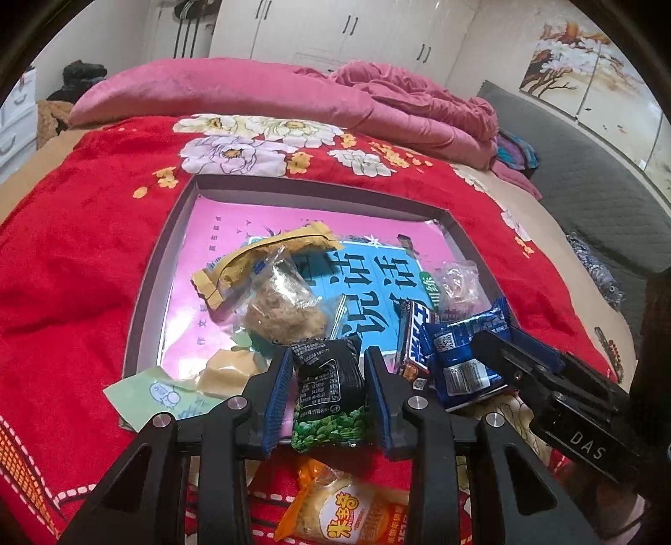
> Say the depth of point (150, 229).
Somewhere near 18.6 centimetres.
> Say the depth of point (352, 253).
Somewhere near 23.8 centimetres.
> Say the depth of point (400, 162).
Somewhere near 42.3 centimetres.
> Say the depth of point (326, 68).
Somewhere near 177.8 centimetres.
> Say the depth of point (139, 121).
Somewhere near 31.4 centimetres.
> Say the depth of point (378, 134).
Somewhere near 55.9 centimetres.
